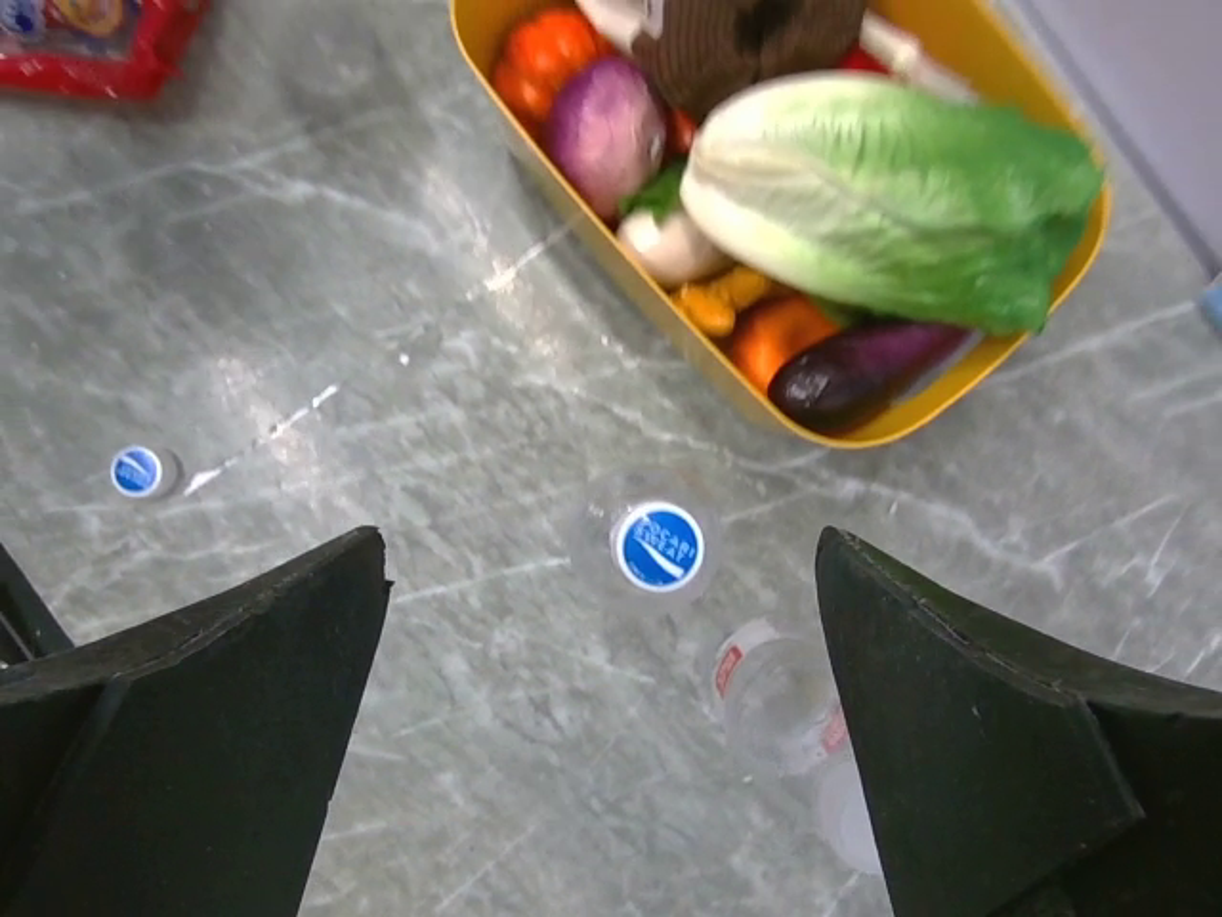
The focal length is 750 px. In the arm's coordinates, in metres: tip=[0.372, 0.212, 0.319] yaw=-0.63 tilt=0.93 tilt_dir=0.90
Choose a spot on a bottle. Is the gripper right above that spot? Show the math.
Bottle: pixel (646, 526)
Spot straight below the gripper: (591, 511)
Error right in the image ~ 0.017 m
Error up in the image ~ 0.000 m
Image right, in the arm's axes = (cos(yaw), sin(yaw)) = (cos(-0.63), sin(-0.63)) = (0.808, -0.589)
Image up, in the arm's axes = (-sin(yaw), cos(yaw)) = (0.589, 0.808)
Move = error right * image right + error up * image up = 0.017 * (0.808, -0.589) + 0.000 * (0.589, 0.808) = (0.014, -0.010) m
Target = tip + move = (0.372, 0.212) + (0.014, -0.010) = (0.386, 0.202) m
Length of the move = sqrt(0.014**2 + (-0.010)**2) = 0.017 m
Lined up (within 0.02 m)? 0.017 < 0.02, so yes
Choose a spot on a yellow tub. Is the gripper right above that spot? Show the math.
Yellow tub: pixel (961, 33)
Spot straight below the gripper: (591, 511)
Error right in the image ~ 0.181 m
Error up in the image ~ 0.237 m
Image right, in the arm's axes = (cos(yaw), sin(yaw)) = (cos(-0.63), sin(-0.63)) = (0.808, -0.589)
Image up, in the arm's axes = (-sin(yaw), cos(yaw)) = (0.589, 0.808)
Move = error right * image right + error up * image up = 0.181 * (0.808, -0.589) + 0.237 * (0.589, 0.808) = (0.286, 0.085) m
Target = tip + move = (0.372, 0.212) + (0.286, 0.085) = (0.658, 0.297) m
Length of the move = sqrt(0.286**2 + 0.085**2) = 0.298 m
Lined up (within 0.02 m)? 0.298 >= 0.02, so no
